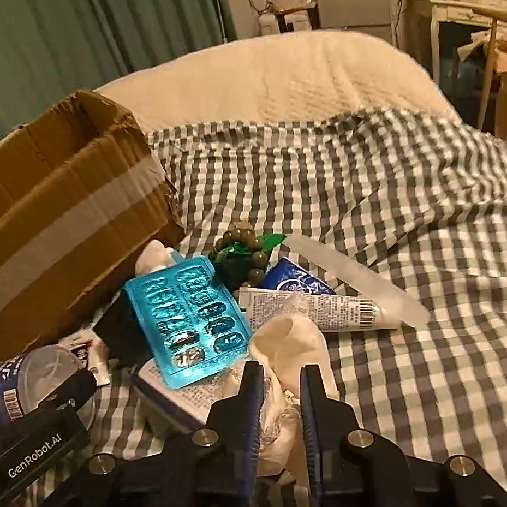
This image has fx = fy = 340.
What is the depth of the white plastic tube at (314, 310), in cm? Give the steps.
Physical size ≈ 10.1 cm
Opposite edges: (241, 308), (385, 312)
Size in the image = √((385 - 241)² + (312 - 308)²) = 144 px
Distance from the camera = focal length × physical size / size in the image = 340 × 10.1 / 144 = 23.8 cm
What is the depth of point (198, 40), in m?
1.842
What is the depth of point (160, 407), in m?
0.184
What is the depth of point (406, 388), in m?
0.191
